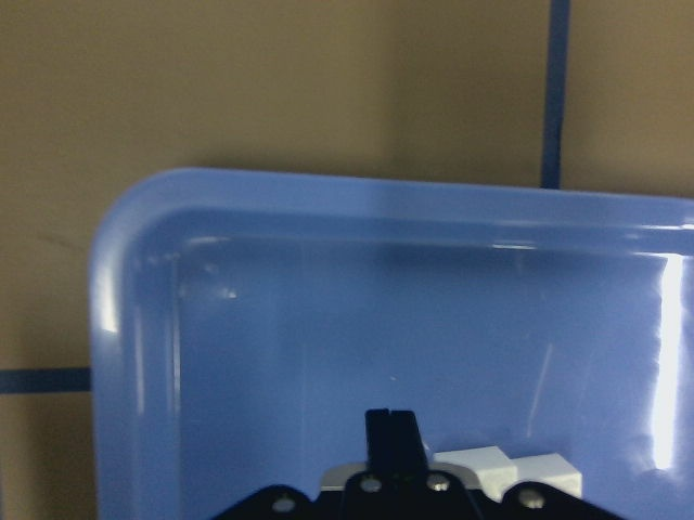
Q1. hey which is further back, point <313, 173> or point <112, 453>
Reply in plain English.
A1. I think point <313, 173>.

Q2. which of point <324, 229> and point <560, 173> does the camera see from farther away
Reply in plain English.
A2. My answer is point <560, 173>.

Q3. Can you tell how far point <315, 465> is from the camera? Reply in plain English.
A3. About 228 mm.

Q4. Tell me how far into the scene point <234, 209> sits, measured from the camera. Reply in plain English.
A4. Close to 180 mm.

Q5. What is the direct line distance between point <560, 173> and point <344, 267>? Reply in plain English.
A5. The distance is about 112 mm.

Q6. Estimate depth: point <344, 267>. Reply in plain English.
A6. 220 mm from the camera.

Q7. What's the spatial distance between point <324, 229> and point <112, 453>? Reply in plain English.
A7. Straight line: 113 mm.

